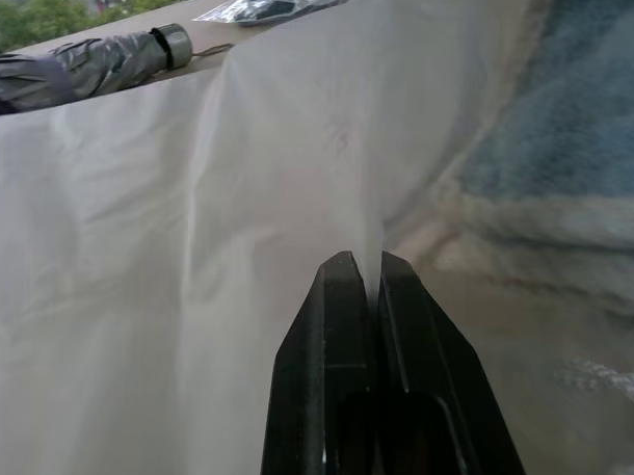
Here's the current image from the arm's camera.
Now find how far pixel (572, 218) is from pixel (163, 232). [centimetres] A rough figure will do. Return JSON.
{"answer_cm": 14}
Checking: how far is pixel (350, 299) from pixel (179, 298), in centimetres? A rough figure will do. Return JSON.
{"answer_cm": 8}
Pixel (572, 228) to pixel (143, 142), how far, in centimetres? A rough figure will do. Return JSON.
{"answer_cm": 19}
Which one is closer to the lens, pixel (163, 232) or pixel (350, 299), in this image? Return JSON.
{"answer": "pixel (350, 299)"}
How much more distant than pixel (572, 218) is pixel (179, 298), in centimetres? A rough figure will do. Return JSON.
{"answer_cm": 5}
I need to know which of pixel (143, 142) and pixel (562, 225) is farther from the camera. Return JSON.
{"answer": "pixel (143, 142)"}
